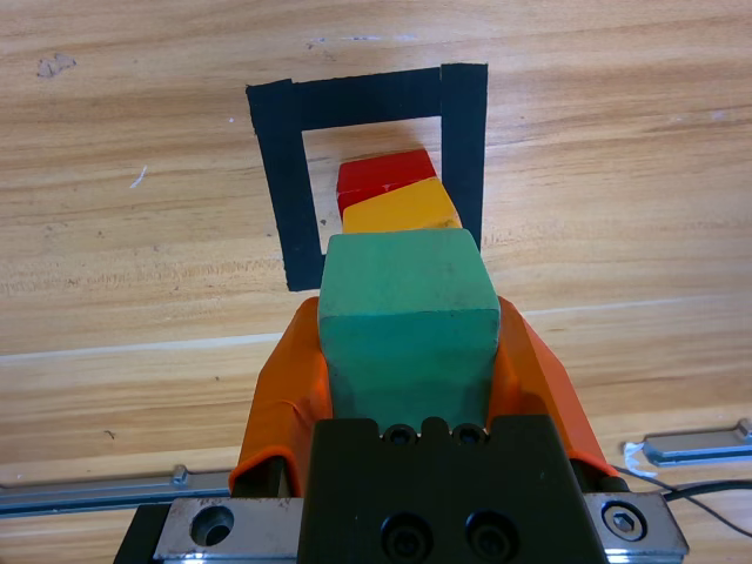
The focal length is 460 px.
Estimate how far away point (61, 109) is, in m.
0.198
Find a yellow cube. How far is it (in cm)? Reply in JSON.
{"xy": [421, 205], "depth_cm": 15.8}
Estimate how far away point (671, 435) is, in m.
0.318
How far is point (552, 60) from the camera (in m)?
0.192
